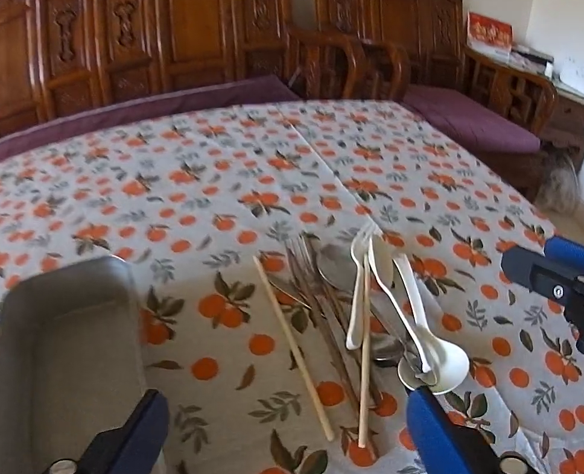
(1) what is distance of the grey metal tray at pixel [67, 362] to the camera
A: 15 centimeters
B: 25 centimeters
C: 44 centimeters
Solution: B
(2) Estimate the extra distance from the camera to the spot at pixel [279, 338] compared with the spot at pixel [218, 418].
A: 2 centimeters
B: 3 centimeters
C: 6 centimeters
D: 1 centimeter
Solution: C
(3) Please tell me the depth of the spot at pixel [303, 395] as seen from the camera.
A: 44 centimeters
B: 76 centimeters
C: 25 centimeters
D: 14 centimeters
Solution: C
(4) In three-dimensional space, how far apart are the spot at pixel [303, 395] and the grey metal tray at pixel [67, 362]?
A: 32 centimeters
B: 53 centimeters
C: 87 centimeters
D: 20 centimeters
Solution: D
